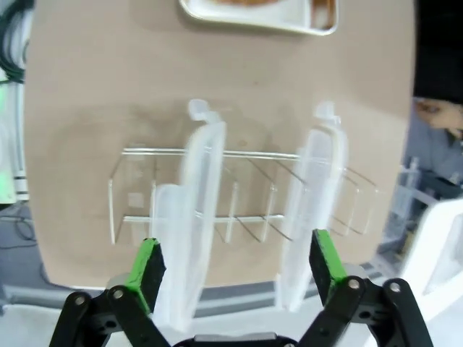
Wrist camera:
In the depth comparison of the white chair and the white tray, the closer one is the white tray.
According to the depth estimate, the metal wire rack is 38 cm from the camera.
